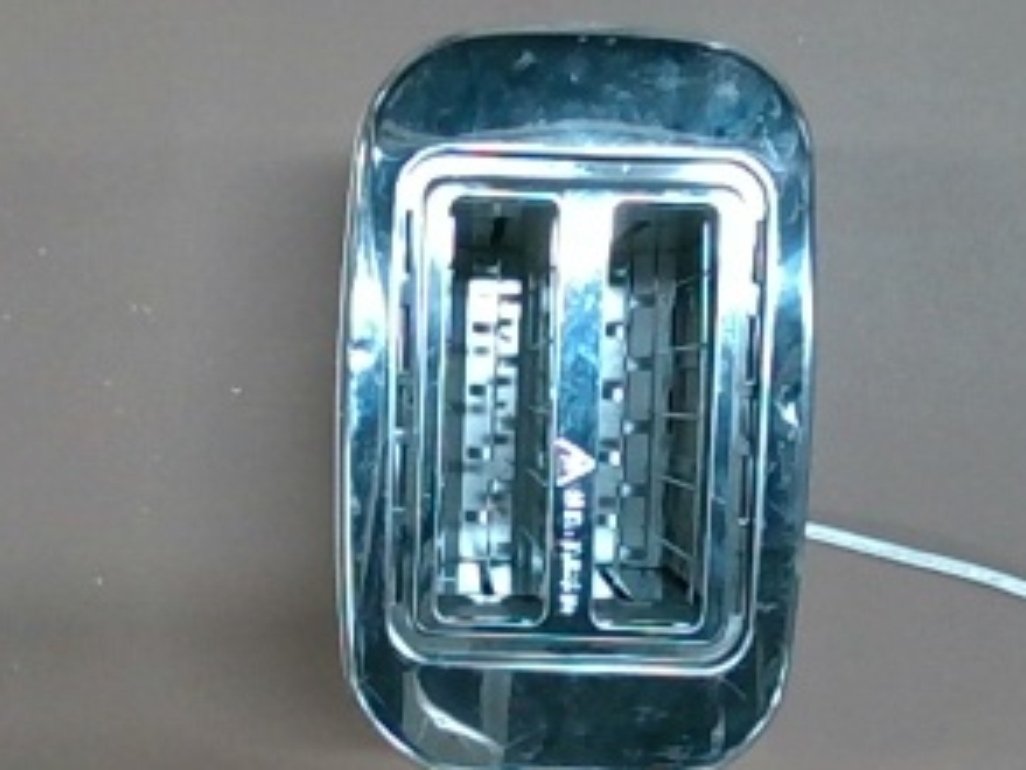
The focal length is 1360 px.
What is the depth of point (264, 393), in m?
0.624
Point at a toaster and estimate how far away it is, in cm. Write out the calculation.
Pixel: (576, 411)
Edge pixels: (337, 400), (810, 416)
Size in the image = √((810 - 337)² + (416 - 400)²) = 473 px
Actual size ≈ 15.4 cm
Distance from the camera = focal length × actual size / size in the image = 1360 × 15.4 / 473 = 44.3 cm
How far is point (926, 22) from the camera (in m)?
0.603
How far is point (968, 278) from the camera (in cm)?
61.1
